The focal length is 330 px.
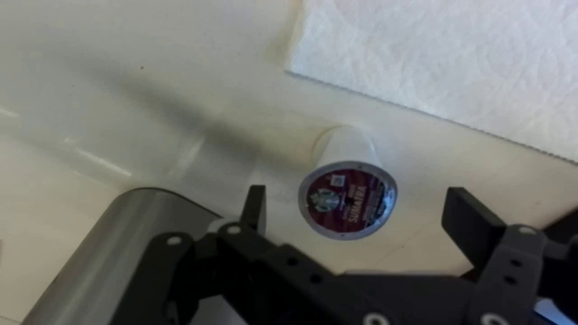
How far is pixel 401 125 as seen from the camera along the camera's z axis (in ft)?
0.61

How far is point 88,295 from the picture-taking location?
0.17 m

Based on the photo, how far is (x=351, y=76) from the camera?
0.565ft

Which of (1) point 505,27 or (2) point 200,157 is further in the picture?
(2) point 200,157

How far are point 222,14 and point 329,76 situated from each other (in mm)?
61

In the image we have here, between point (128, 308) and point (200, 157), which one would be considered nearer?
point (128, 308)

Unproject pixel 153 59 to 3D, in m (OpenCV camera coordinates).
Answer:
(-0.072, -0.054, 0.174)

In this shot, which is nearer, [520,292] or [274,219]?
[520,292]

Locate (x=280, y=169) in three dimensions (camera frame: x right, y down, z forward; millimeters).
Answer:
(-7, 3, 210)

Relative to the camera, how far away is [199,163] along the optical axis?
8.34 inches

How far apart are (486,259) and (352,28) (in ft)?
0.38

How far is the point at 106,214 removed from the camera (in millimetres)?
213

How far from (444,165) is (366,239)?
77mm

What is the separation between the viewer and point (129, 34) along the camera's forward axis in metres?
0.17

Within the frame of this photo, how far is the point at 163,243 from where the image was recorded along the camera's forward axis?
4.20 inches

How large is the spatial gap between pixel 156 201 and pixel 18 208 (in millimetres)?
119

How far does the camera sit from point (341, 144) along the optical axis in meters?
0.17
